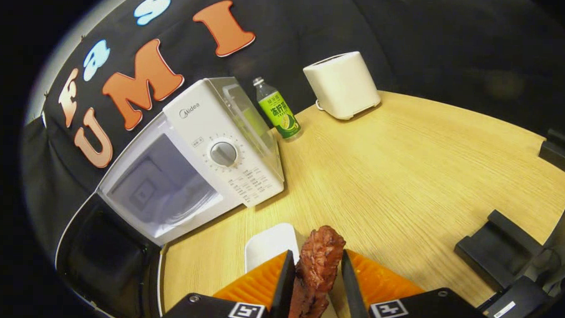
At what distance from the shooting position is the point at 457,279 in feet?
0.265

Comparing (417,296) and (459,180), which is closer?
(417,296)

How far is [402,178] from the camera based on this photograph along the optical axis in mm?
213

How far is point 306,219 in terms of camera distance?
10.00 inches

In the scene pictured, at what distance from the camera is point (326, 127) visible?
1.543 feet

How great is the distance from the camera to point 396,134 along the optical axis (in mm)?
295

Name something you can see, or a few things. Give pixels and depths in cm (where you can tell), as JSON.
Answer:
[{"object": "microwave", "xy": [207, 153], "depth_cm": 27.9}, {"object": "green-labelled bottle", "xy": [278, 110], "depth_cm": 47.3}, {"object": "reddish-brown food", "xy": [315, 275], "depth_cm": 10.7}, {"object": "white dish", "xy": [271, 245]}]

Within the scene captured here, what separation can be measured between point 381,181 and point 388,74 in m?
0.689

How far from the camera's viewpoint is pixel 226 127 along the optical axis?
264 mm

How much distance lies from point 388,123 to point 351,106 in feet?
0.314

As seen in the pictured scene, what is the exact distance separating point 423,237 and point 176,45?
34.95 inches

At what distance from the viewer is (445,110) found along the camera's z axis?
0.262 metres

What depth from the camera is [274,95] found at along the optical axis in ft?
1.502

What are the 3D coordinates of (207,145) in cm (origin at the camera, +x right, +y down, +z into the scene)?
(-10.9, -2.2, 27.4)

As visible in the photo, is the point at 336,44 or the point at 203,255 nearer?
the point at 203,255

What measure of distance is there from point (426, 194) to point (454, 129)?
15.2cm

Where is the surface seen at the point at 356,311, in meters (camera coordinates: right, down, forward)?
(0.031, 0.084, 0.063)

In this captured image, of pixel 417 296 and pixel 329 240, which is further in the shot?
pixel 329 240
